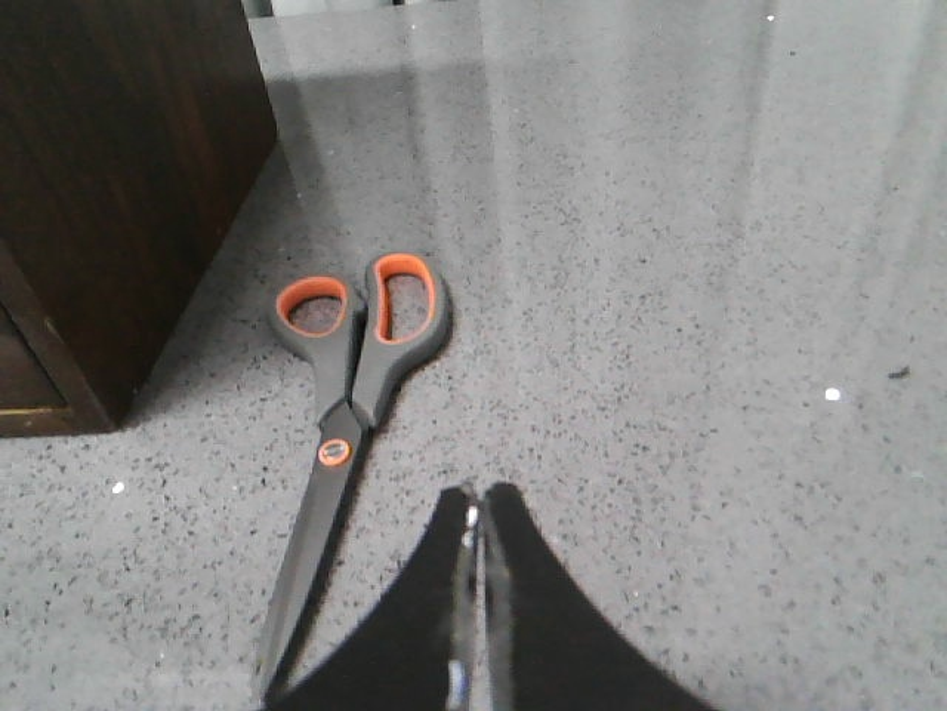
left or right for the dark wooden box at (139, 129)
Pretty sure it's left.
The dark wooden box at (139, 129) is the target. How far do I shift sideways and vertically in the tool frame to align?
It's 0.135 m left and 0.047 m up.
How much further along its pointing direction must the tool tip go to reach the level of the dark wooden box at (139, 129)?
It's 0.211 m.
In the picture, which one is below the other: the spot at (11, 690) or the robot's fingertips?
In the picture, the spot at (11, 690) is below the robot's fingertips.
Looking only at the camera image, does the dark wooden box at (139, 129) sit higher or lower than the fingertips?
The dark wooden box at (139, 129) is higher in the camera image.
